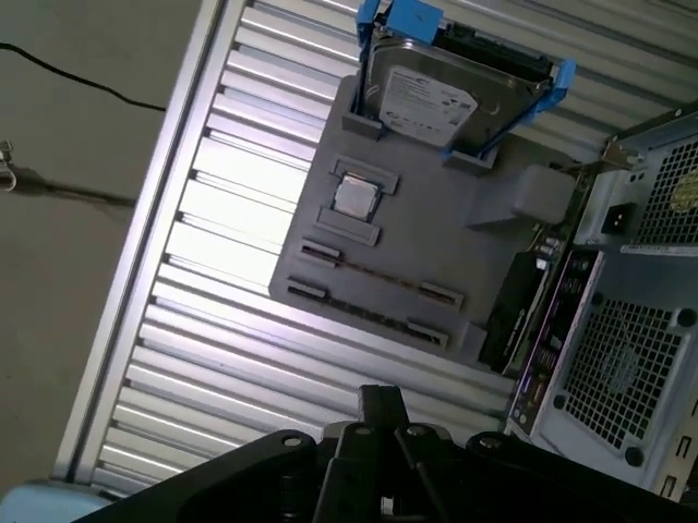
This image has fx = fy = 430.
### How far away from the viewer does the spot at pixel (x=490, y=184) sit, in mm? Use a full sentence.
The z-distance from the camera to the spot at pixel (x=490, y=184) is 371 millimetres.

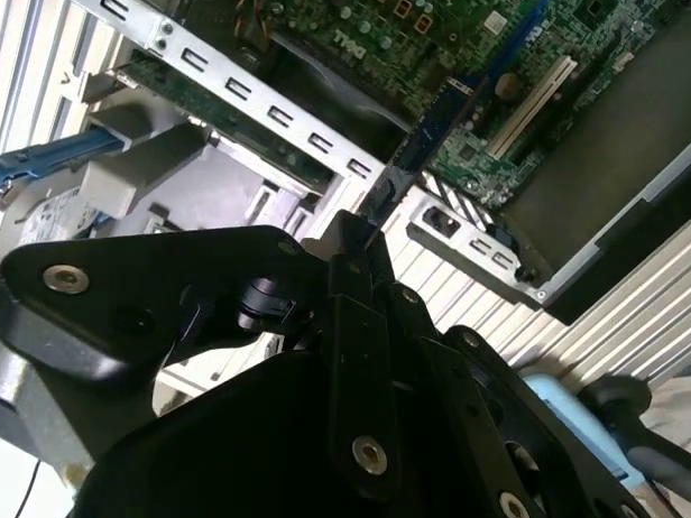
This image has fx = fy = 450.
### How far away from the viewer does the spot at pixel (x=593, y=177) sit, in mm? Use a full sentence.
The z-distance from the camera to the spot at pixel (x=593, y=177) is 302 millimetres.

